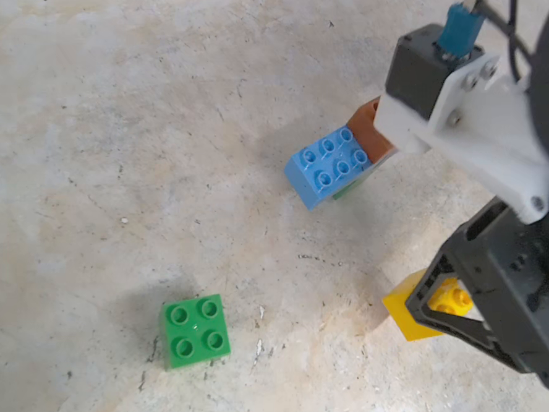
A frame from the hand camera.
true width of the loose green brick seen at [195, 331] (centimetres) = 3.5
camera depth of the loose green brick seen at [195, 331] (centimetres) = 21.9
